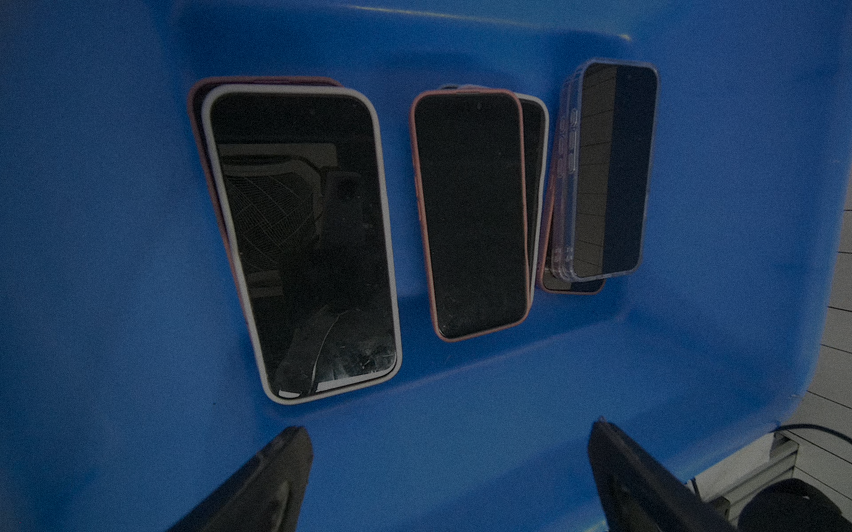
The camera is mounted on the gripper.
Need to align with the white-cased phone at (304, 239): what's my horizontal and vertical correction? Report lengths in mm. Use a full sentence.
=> Aligning the claw with the white-cased phone at (304, 239) in the gripper frame takes 67mm left and 30mm up.
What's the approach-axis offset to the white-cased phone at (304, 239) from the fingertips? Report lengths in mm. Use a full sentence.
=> The remaining forward travel before the fingers are even with the white-cased phone at (304, 239) is 79mm.
